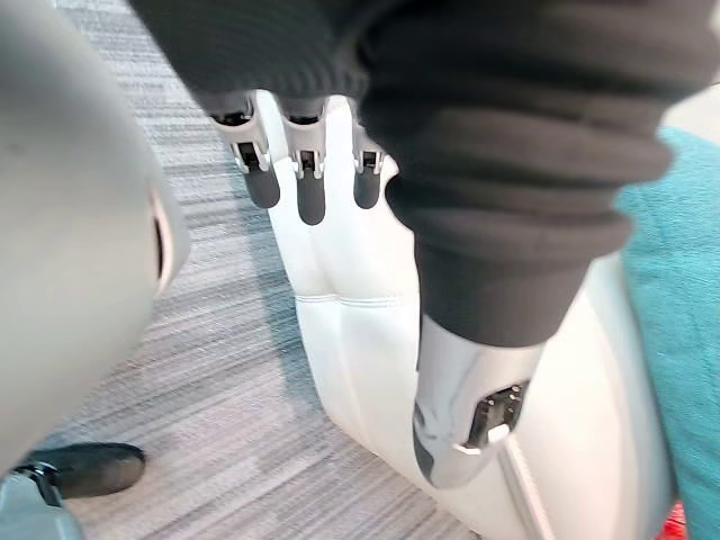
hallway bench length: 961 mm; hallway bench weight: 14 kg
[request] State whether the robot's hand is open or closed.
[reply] The hand is open, with its fingers extended.
[request] Depth to the blue cushion seen at (687, 293), please. Use centimeters.
[reply] 25.6 cm
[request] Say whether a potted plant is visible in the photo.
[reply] No, there is no potted plant in view.
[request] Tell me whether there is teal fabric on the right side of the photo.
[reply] Yes, there is.
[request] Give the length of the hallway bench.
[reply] 961 mm
[request] Give me the depth of the point at (511, 512). Use centimeters.
[reply] 29.0 cm
[request] Which one is closer up, the point at (81, 491) or the point at (156, 126)?
[reply] the point at (81, 491)
[request] distance from camera to the point at (136, 361)? Use centimeters.
[reply] 49.8 cm
